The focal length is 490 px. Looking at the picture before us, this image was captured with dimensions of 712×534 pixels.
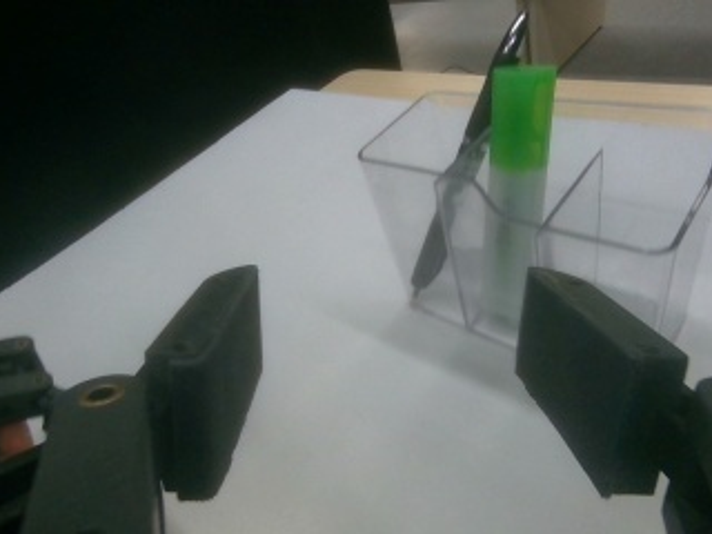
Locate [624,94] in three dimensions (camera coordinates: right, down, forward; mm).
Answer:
(230, -148, 418)

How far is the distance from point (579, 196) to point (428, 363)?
0.354ft

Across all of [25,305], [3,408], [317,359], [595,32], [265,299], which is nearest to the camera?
[3,408]

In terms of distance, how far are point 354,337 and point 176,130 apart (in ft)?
3.480

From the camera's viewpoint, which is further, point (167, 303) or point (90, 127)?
point (90, 127)

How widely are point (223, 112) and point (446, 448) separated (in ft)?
3.943

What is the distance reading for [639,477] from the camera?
7.4 cm

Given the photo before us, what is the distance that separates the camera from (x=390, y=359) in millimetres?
259

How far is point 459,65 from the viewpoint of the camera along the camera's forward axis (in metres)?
2.159

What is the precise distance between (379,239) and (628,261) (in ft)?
0.623

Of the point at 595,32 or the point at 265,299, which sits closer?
the point at 265,299

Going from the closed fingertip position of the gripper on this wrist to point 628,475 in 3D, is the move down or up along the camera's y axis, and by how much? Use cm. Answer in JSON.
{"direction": "down", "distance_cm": 2.5}

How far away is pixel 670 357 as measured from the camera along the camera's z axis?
68 mm

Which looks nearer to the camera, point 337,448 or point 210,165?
point 337,448

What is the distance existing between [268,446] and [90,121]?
40.36 inches

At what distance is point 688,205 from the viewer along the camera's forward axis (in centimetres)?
19.0

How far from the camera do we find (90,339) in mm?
342

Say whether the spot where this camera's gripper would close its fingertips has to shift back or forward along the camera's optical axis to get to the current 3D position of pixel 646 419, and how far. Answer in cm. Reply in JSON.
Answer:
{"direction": "back", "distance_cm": 4.2}

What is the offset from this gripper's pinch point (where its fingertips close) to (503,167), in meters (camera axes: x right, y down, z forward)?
(0.057, -0.049, 0.096)

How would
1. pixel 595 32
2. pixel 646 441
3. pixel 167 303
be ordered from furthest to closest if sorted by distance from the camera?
1. pixel 595 32
2. pixel 167 303
3. pixel 646 441

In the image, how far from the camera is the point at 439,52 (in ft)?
7.622

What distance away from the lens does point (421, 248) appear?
234mm

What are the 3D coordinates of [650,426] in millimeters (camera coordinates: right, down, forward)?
(43, 23, 71)

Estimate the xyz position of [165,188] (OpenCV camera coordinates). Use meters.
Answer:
(-0.194, -0.080, 0.487)

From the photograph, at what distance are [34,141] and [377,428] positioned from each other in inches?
40.72

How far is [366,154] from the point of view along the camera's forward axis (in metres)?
0.222

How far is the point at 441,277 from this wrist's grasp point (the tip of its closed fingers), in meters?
0.132
